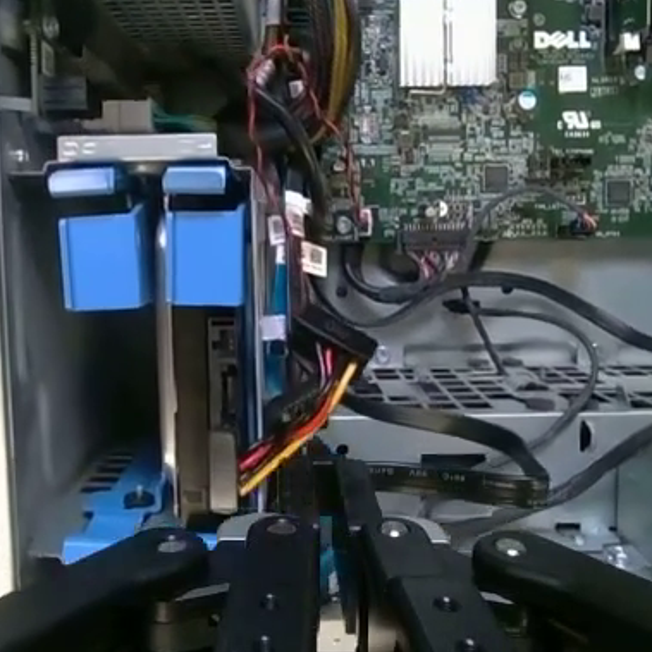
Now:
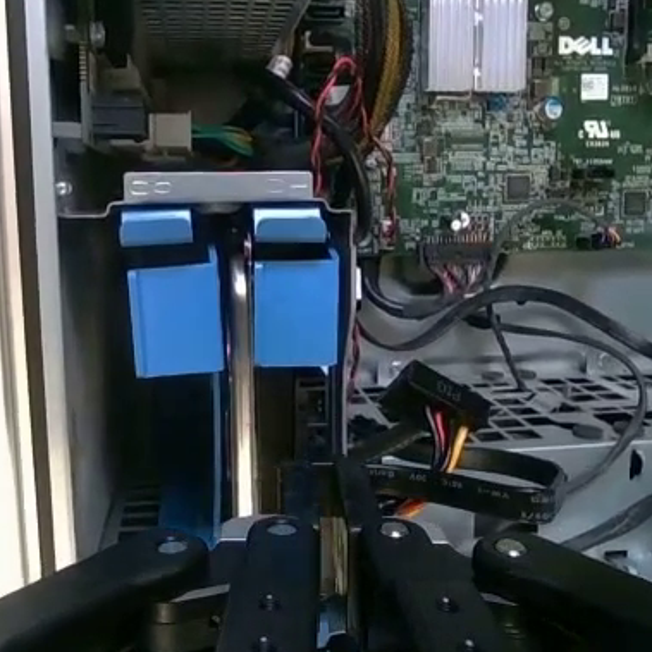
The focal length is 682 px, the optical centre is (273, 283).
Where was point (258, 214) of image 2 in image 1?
[170, 170]
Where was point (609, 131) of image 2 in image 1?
[589, 122]
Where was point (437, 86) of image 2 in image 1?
[411, 82]
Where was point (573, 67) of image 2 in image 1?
[550, 61]
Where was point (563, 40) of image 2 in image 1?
[538, 35]
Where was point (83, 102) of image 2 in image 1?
[33, 81]
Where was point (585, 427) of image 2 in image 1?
[539, 400]
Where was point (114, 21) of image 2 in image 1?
[71, 18]
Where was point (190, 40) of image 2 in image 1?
[166, 42]
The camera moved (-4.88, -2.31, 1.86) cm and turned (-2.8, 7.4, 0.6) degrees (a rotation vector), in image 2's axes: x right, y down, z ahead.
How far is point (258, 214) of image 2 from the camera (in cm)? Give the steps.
Same point in image 1: (170, 170)
Lens distortion: small
Corrected for the turn = (170, 170) rotated by (2.8, -7.4, -0.6) degrees = (75, 133)
Parallax in x = 75 − 258 = -183 px
Pixels from centre = 75 − 273 = -198 px
Depth = (focal length × move right − pixels from centre × move ahead) / parallax = (682 × (-4.88) − (-198) × 1.86) / (-183) = (-3328.16 − (-368.28)) / (-183) = -2959.88 / (-183) = 16.2 cm
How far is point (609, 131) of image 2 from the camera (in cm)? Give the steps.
Same point in image 1: (589, 122)
Lens distortion: small
Corrected for the turn = (589, 122) rotated by (2.8, -7.4, -0.6) degrees = (489, 92)
Parallax in x = 489 − 609 = -120 px
Pixels from centre = 489 − 273 = 216 px
Depth = (focal length × move right − pixels from centre × move ahead) / parallax = (682 × (-4.88) − 216 × 1.86) / (-120) = (-3328.16 − 401.76) / (-120) = -3729.92 / (-120) = 31.1 cm
